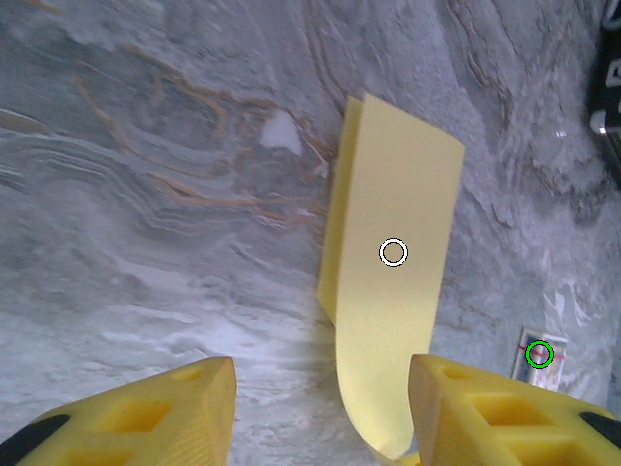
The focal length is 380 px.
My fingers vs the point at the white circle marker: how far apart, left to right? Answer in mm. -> 42 millimetres right.
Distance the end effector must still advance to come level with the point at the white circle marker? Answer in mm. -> 124 millimetres.
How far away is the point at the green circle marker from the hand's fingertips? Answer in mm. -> 308 millimetres.
